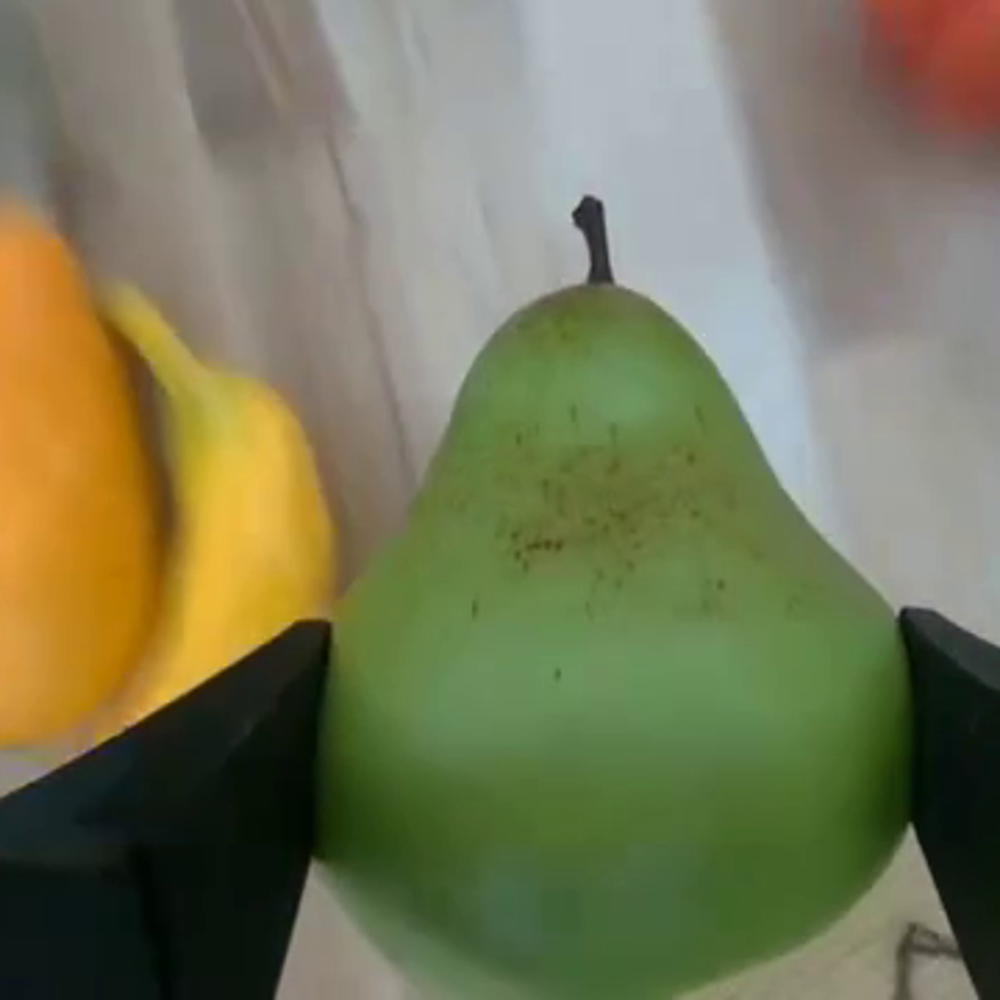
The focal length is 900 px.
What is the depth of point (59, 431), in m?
0.189
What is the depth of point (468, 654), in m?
0.085
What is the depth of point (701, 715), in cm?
8.1
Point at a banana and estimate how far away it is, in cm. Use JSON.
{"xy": [251, 570], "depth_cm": 19.9}
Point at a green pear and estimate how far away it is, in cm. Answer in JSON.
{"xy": [620, 731], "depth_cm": 8.0}
